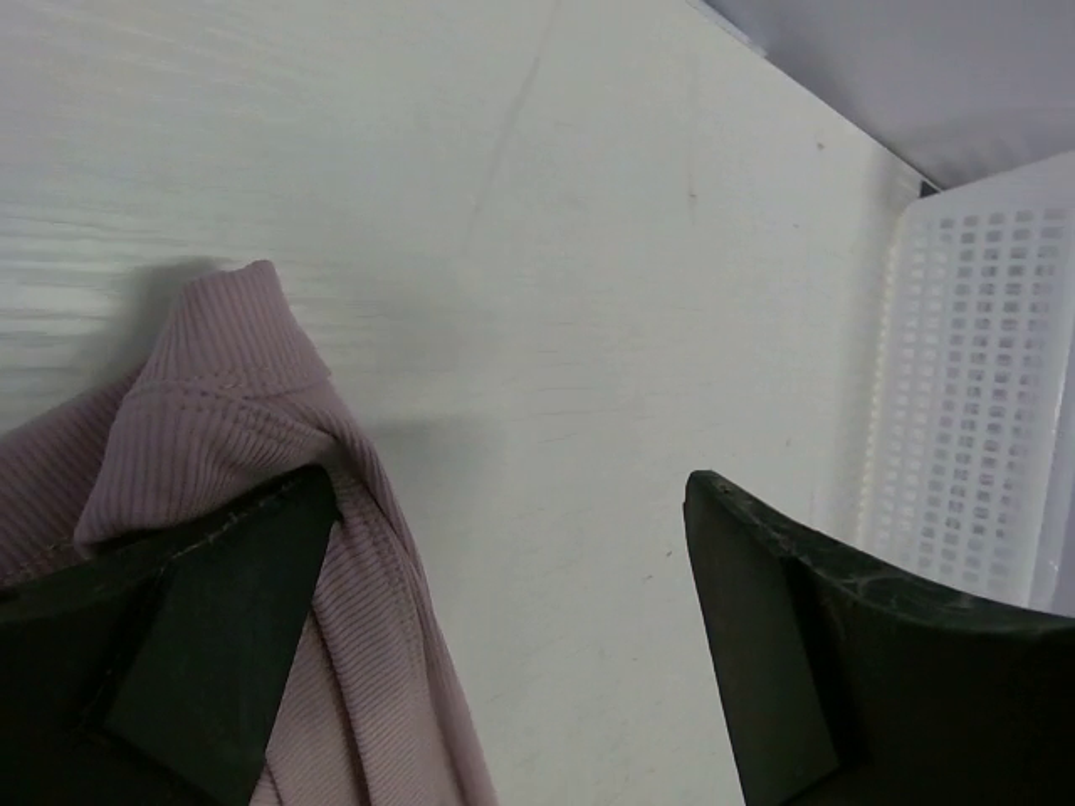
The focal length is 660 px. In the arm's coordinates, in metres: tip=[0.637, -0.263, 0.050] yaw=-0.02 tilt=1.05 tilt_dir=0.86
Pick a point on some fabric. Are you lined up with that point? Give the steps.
Fabric: pixel (229, 407)
Going straight down, the gripper lands at: (417, 462)
Gap right in the picture: about -0.053 m
Gap up in the picture: about 0.023 m
Picture right, in the arm's axes = (cos(yaw), sin(yaw)) = (cos(-0.02), sin(-0.02)) = (1.000, -0.020)
Picture up, in the arm's axes = (-sin(yaw), cos(yaw)) = (0.020, 1.000)
Move = gap right * picture right + gap up * picture up = -0.053 * (1.000, -0.020) + 0.023 * (0.020, 1.000) = (-0.053, 0.024) m
New position = tip + move = (0.637, -0.263) + (-0.053, 0.024) = (0.584, -0.239) m
Distance to move = sqrt((-0.053)^2 + 0.024^2) = 0.058 m
Lined up (within 0.02 m)? 0.058 >= 0.02, so no
